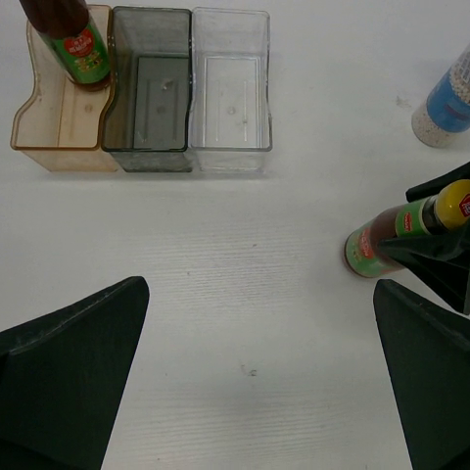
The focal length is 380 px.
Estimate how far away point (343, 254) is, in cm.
41.3
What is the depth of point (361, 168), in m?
0.437
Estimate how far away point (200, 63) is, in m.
0.449
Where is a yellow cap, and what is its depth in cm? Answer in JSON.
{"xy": [465, 196], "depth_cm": 22.5}
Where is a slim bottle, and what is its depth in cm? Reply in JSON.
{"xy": [62, 22], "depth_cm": 33.4}
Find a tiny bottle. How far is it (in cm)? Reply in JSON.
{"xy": [469, 90], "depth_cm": 35.2}
